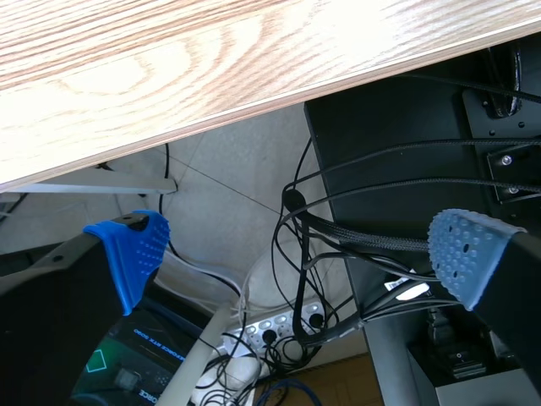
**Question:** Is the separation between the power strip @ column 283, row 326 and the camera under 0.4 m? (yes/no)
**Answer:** no

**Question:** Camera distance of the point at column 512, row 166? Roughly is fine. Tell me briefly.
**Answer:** From the lens, the point at column 512, row 166 is about 0.34 m away.

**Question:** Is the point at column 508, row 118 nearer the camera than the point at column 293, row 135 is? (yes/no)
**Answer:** yes

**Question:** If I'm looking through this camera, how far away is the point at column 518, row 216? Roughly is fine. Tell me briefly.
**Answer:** The distance from the camera to the point at column 518, row 216 is 0.35 m.

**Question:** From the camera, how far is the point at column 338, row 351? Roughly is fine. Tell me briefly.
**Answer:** The point at column 338, row 351 sits 0.90 m from the camera.

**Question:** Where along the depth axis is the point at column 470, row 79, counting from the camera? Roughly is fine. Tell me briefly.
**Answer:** The point at column 470, row 79 appears at a camera distance of 0.34 m.

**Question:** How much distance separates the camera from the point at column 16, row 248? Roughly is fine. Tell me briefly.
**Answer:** The point at column 16, row 248 lies at roughly 0.97 m from the camera.

